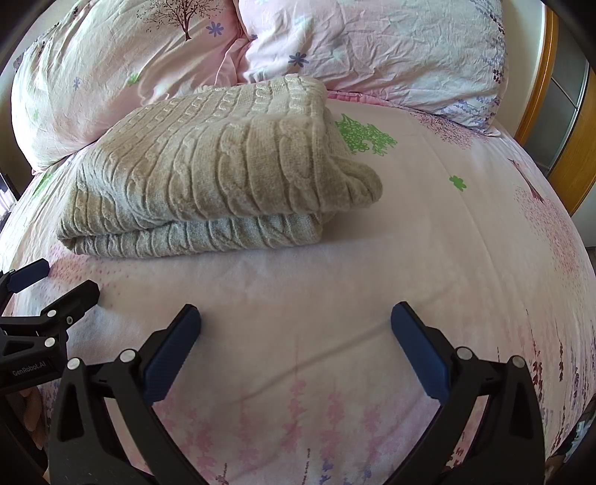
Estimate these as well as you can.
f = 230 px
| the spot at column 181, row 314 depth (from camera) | 8.9cm |
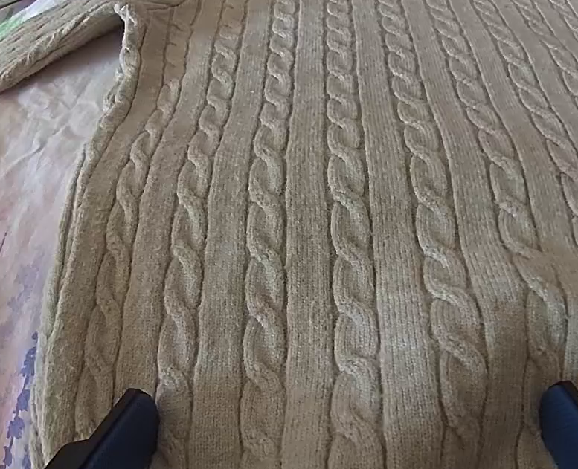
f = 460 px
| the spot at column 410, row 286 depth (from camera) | 12.3cm |
